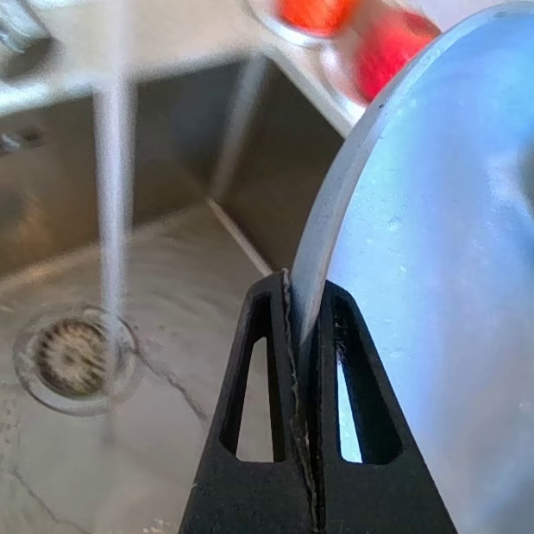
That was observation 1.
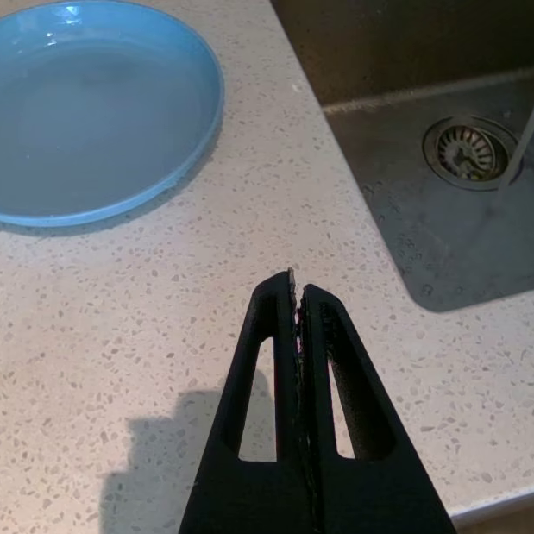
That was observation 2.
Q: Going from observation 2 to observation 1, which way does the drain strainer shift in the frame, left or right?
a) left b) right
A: a) left
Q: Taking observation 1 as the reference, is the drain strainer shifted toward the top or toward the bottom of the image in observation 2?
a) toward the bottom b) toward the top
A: b) toward the top
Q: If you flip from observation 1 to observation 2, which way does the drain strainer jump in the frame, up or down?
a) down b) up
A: b) up
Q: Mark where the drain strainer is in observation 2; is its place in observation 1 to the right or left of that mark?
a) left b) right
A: a) left
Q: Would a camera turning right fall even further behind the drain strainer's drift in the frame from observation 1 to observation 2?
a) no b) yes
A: a) no
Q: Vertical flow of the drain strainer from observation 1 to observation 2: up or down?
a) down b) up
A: b) up
